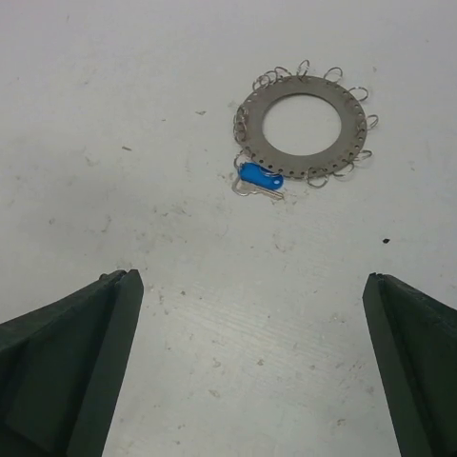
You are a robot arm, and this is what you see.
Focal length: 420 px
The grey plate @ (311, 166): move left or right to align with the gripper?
left
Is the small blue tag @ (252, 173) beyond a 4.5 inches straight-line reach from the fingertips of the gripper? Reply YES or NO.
YES
